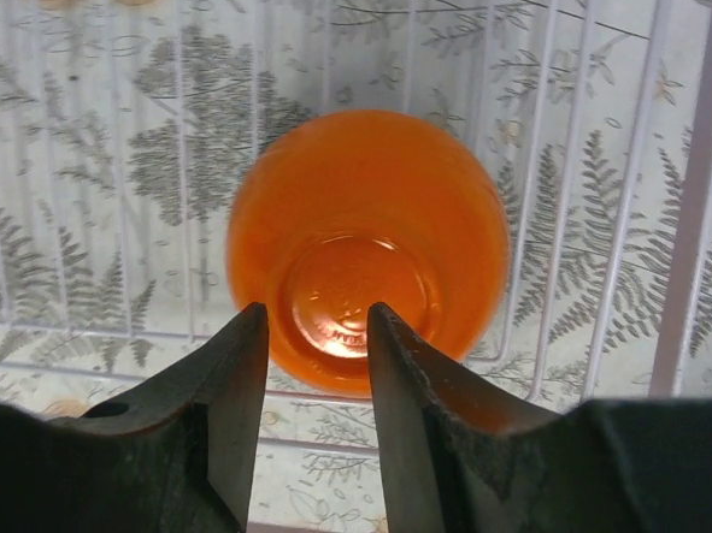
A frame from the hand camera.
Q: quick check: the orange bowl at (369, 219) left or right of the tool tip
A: right
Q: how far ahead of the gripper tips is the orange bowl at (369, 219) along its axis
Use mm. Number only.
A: 27
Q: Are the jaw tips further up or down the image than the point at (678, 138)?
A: down
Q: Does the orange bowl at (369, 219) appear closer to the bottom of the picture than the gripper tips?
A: no
